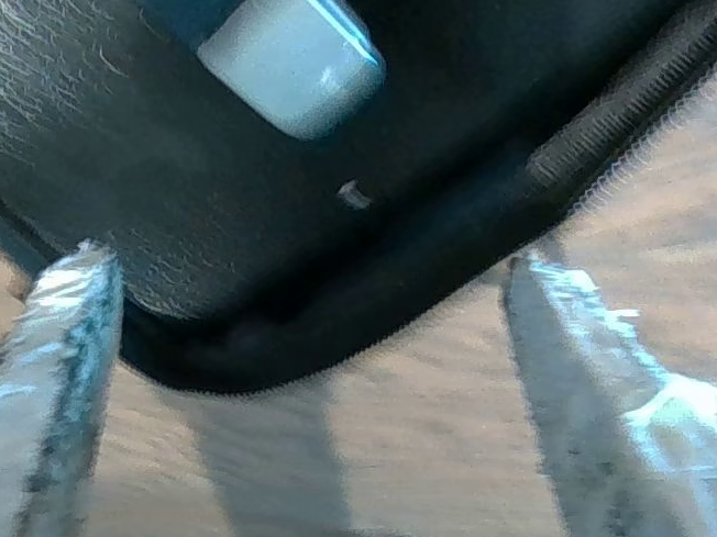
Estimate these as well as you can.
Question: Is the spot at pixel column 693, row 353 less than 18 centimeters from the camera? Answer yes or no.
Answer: No

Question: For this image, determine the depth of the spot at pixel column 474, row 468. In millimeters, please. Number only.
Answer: 458

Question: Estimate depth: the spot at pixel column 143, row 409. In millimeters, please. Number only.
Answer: 426

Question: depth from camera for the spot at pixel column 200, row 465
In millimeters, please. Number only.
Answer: 457

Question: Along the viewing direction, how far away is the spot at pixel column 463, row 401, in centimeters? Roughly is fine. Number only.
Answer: 42

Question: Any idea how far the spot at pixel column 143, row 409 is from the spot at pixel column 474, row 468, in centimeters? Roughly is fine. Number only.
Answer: 21

